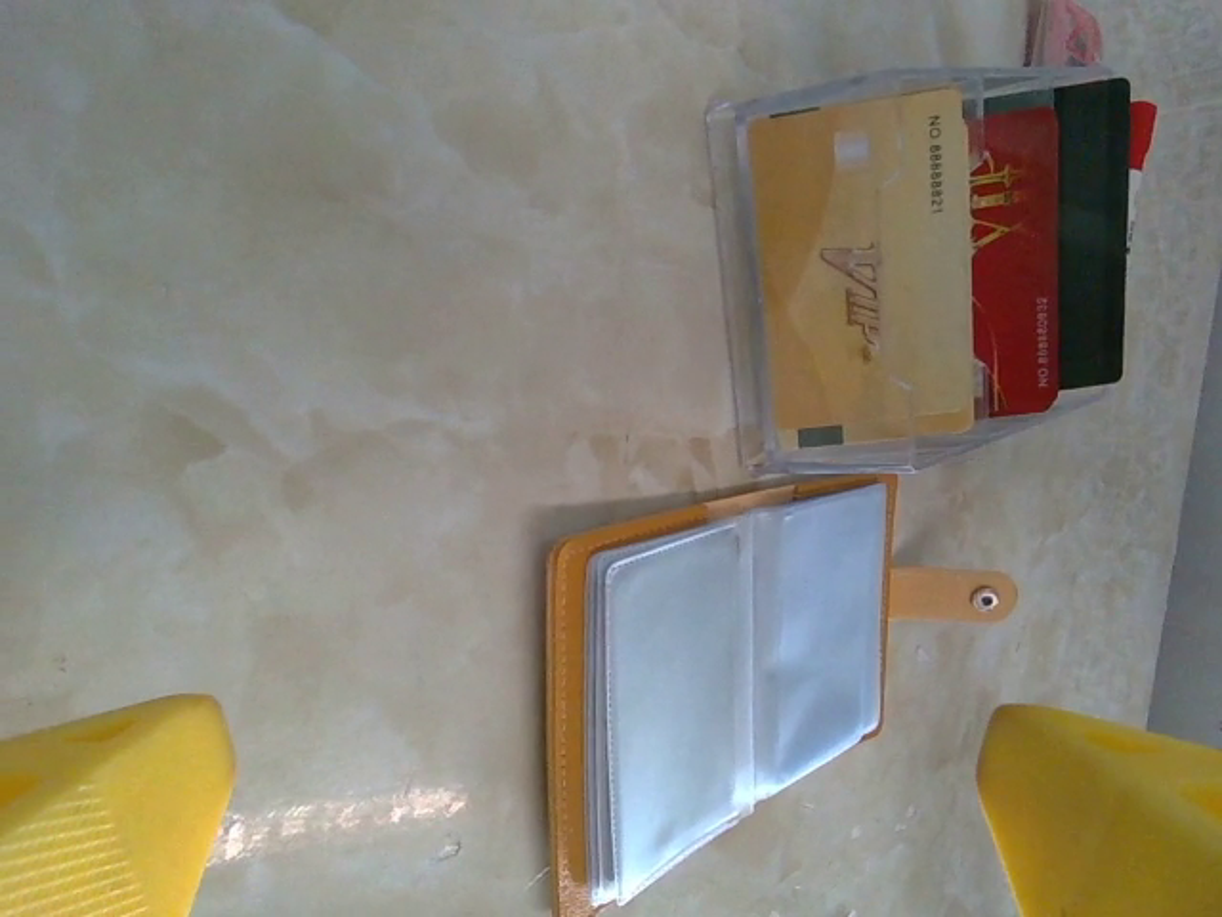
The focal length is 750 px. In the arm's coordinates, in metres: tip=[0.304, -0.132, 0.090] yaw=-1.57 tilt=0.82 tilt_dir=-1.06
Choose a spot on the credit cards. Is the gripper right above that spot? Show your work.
Credit cards: pixel (860, 287)
Going straight down, the gripper lands at: (342, 608)
Offset right in the image ≈ 0.134 m
Offset up in the image ≈ 0.074 m
Image right, in the arm's axes = (cos(yaw), sin(yaw)) = (cos(-1.57), sin(-1.57)) = (0.001, -1.000)
Image up, in the arm's axes = (-sin(yaw), cos(yaw)) = (1.000, 0.001)
Move = offset right * image right + offset up * image up = 0.134 * (0.001, -1.000) + 0.074 * (1.000, 0.001) = (0.074, -0.134) m
New position = tip + move = (0.304, -0.132) + (0.074, -0.134) = (0.378, -0.266) m
Distance to move = sqrt(0.074^2 + (-0.134)^2) = 0.153 m
Lined up (within 0.02 m)? 0.153 >= 0.02, so no
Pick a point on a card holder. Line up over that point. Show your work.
Card holder: pixel (736, 709)
Going straight down, the gripper lands at: (342, 608)
Offset right in the image ≈ 0.115 m
Offset up in the image ≈ -0.050 m
Image right, in the arm's axes = (cos(yaw), sin(yaw)) = (cos(-1.57), sin(-1.57)) = (0.001, -1.000)
Image up, in the arm's axes = (-sin(yaw), cos(yaw)) = (1.000, 0.001)
Move = offset right * image right + offset up * image up = 0.115 * (0.001, -1.000) + (-0.050) * (1.000, 0.001) = (-0.050, -0.115) m
New position = tip + move = (0.304, -0.132) + (-0.050, -0.115) = (0.254, -0.247) m
Distance to move = sqrt((-0.050)^2 + (-0.115)^2) = 0.125 m
Lined up to begin with (within 0.02 m)? 0.125 >= 0.02, so no
